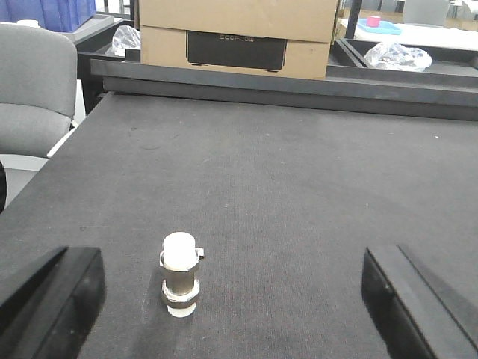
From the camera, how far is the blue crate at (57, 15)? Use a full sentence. The distance between the camera and the blue crate at (57, 15) comes out to 1.36 metres.
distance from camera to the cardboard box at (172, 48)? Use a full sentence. The distance between the camera and the cardboard box at (172, 48) comes out to 0.89 metres.
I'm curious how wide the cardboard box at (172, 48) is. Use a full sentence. The cardboard box at (172, 48) is approximately 0.09 metres in width.
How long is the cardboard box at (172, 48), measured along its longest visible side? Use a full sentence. At its longest, the cardboard box at (172, 48) measures roughly 0.45 metres.
